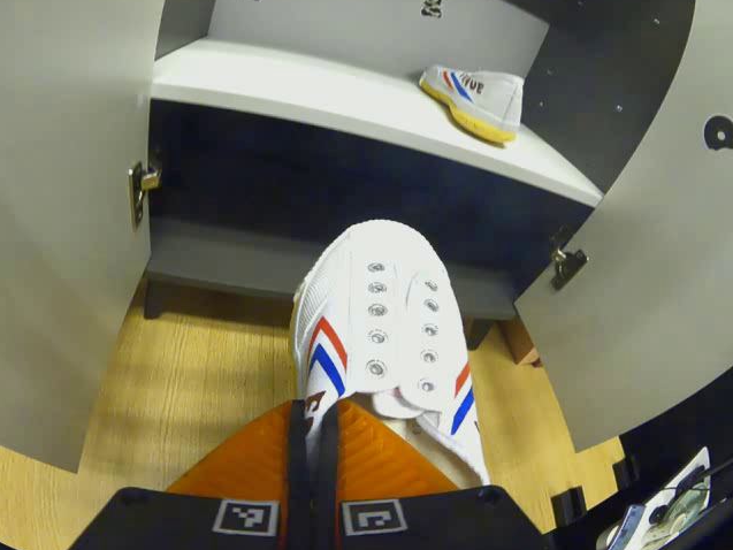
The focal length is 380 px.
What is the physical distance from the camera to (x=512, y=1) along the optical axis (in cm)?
36.3

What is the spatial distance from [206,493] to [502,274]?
626mm

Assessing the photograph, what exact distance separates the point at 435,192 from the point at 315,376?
1.861ft

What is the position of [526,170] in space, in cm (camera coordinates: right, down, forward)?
(17.2, -11.7, 34.7)

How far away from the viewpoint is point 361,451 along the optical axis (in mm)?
101

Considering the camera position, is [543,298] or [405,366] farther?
[543,298]

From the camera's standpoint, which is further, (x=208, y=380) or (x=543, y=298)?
(x=543, y=298)

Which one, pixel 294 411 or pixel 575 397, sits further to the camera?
pixel 575 397

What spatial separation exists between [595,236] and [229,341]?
533mm

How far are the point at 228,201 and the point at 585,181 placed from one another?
1.725 feet

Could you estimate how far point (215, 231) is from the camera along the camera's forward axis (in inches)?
18.23

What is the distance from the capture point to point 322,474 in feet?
0.288

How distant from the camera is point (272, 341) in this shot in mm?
502

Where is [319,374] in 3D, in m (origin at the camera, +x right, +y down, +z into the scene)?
(-0.017, 0.044, 0.136)

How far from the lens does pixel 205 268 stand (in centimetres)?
41.8

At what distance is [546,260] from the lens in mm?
554

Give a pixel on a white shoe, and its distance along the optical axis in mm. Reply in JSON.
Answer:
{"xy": [384, 323], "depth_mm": 151}

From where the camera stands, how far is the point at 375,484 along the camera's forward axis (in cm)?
8.3
